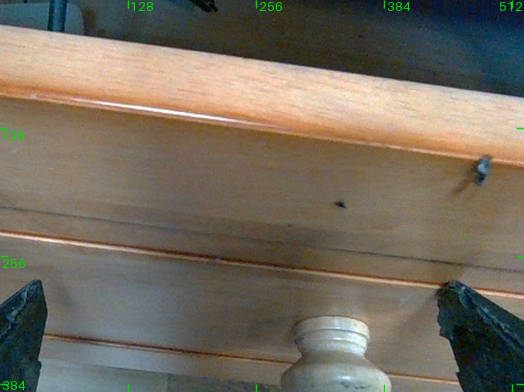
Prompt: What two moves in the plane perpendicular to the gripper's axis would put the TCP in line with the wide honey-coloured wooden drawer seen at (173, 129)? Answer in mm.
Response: left: 11mm; up: 43mm

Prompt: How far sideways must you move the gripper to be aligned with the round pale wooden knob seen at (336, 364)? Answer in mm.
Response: right: 20mm

